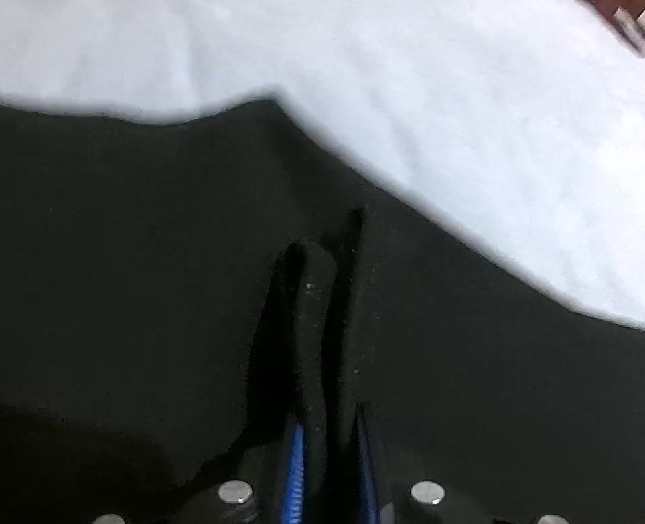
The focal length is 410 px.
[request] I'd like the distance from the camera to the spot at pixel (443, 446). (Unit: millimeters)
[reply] Roughly 137 millimeters.
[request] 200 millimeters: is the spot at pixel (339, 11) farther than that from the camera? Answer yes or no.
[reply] Yes.
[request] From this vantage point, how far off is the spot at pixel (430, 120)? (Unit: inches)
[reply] Roughly 11.5 inches.
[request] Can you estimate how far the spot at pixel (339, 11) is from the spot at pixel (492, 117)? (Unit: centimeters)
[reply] Roughly 17.9 centimeters.
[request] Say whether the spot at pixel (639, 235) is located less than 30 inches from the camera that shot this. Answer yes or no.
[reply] Yes.
